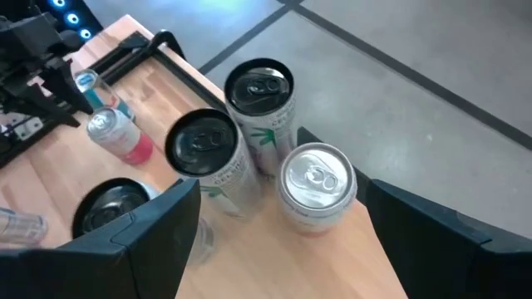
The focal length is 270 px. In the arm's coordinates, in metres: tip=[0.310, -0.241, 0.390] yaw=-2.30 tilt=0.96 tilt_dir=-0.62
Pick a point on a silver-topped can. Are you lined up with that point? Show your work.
Silver-topped can: pixel (316, 184)
Where the gripper would land, going straight down: (305, 279)
Error right in the image: about 0.015 m
Error up in the image: about 0.047 m
Image right, in the arm's axes = (cos(yaw), sin(yaw)) = (cos(-2.30), sin(-2.30)) = (-0.666, -0.746)
Image up, in the arm's axes = (-sin(yaw), cos(yaw)) = (0.746, -0.666)
Move = error right * image right + error up * image up = 0.015 * (-0.666, -0.746) + 0.047 * (0.746, -0.666) = (0.025, -0.042) m
Goal = tip + move = (0.310, -0.241) + (0.025, -0.042) = (0.335, -0.283) m
Distance to move = sqrt(0.025^2 + (-0.042)^2) = 0.049 m
Lined up (within 0.02 m)? 0.049 >= 0.02, so no
